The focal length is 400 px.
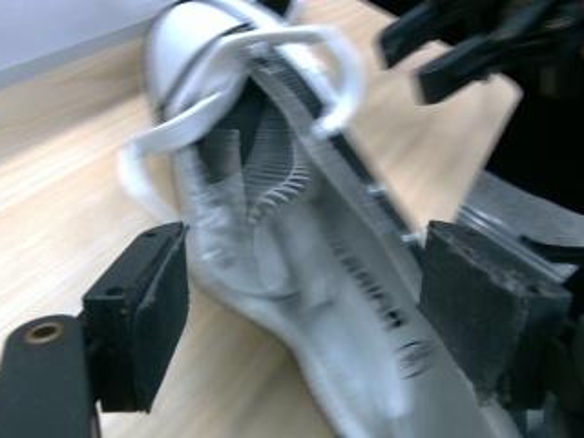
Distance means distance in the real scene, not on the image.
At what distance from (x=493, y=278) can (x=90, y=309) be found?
7.3cm

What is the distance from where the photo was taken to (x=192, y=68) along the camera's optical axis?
0.645 ft

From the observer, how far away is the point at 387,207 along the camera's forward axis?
15.6 centimetres

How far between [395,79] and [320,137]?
0.266 meters

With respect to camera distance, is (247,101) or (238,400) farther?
(247,101)

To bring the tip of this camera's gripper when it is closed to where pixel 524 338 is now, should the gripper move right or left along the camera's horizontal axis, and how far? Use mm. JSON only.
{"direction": "right", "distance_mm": 36}

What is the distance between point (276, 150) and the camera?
19.1cm

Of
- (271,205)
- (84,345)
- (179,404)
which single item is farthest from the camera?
(271,205)

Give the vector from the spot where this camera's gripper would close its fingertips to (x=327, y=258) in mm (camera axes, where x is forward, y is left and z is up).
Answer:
(71, -11, -11)

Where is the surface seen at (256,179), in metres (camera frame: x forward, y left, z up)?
(0.191, 0.017, 0.019)

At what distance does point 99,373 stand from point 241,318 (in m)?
0.130

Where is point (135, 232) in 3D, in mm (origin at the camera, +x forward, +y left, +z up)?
(207, 83, -7)

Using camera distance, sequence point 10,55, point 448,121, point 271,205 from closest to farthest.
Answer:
point 271,205, point 10,55, point 448,121

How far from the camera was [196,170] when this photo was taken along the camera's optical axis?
19.9 centimetres

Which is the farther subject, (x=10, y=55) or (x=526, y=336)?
(x=10, y=55)

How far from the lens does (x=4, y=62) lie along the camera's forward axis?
252 mm

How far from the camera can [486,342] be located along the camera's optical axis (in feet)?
0.255

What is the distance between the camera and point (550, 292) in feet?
0.226

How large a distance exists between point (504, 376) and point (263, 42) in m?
0.169

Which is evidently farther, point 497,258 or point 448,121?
point 448,121

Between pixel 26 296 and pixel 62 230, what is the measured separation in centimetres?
3.8

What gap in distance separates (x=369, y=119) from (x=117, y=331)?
1.002 feet

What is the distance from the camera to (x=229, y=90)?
194 mm

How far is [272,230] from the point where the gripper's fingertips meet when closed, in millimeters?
81

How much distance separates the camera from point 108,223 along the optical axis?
205mm

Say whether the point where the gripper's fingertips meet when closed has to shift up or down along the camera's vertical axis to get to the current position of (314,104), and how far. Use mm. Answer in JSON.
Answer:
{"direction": "up", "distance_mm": 59}

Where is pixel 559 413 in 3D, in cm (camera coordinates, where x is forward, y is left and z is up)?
(6.8, -4.5, -3.3)
